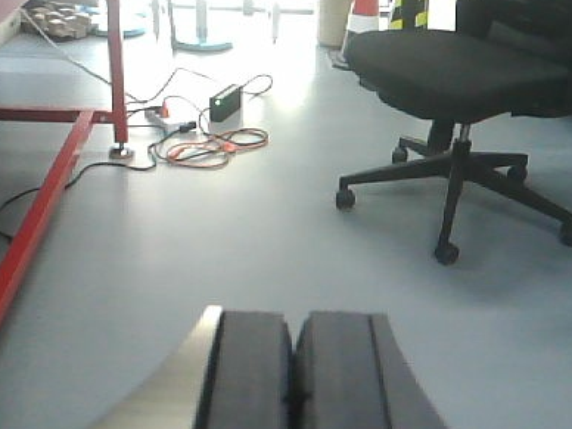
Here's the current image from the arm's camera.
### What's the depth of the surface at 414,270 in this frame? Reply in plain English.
Looks like 1.75 metres.

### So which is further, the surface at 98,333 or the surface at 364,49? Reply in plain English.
My answer is the surface at 364,49.

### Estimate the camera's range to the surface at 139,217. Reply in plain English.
Around 1.92 metres.

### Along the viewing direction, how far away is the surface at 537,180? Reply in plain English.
2.22 metres from the camera.

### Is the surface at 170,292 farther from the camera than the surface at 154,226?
no

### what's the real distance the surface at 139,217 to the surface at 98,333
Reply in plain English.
Just about 0.50 metres.

